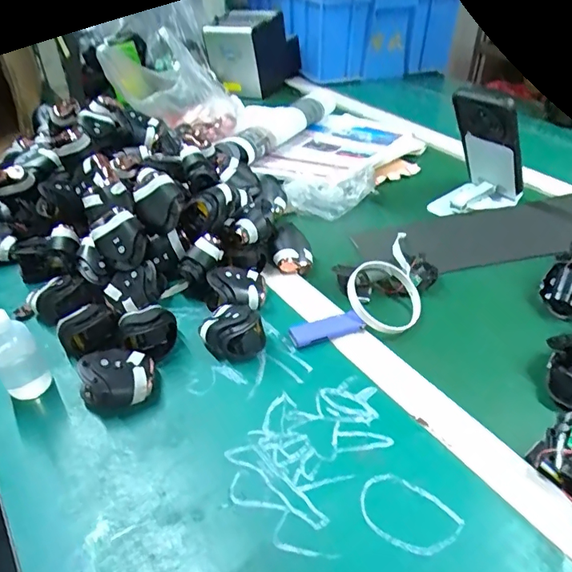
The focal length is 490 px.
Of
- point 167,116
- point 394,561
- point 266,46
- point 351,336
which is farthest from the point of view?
point 266,46

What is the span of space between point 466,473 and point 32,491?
0.335 metres

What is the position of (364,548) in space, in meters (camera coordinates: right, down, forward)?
(0.054, 0.180, 0.333)

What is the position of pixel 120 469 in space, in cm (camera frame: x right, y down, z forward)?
(-12.9, 14.3, 37.9)

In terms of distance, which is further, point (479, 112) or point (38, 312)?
point (479, 112)

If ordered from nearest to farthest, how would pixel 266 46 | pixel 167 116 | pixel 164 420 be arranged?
pixel 164 420 < pixel 167 116 < pixel 266 46

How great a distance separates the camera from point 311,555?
328 mm

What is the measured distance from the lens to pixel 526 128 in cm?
93.0

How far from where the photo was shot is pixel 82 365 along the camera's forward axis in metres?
0.415

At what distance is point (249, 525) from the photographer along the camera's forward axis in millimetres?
345

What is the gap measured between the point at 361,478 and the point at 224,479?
105mm

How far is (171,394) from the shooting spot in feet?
1.457

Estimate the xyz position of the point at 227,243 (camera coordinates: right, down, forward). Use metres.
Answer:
(-0.065, -0.047, 0.537)

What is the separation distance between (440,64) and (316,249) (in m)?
0.826

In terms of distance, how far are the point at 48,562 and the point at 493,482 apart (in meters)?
0.321

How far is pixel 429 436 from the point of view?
40.0 cm

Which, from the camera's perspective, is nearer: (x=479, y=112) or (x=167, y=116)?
(x=479, y=112)

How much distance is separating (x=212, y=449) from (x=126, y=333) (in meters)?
0.137

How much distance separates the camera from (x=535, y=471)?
37.0 cm

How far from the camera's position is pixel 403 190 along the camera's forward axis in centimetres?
73.6

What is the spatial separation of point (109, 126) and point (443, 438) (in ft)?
1.908

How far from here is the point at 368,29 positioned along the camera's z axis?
1.090 m
